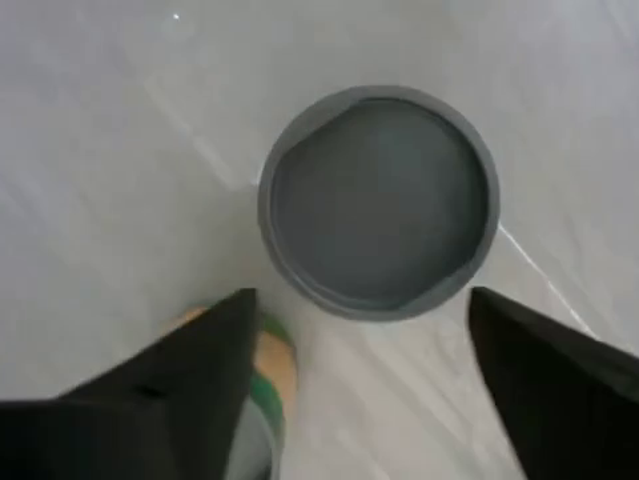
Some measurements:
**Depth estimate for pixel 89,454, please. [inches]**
1.7 in

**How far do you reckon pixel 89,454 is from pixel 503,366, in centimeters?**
7.6 cm

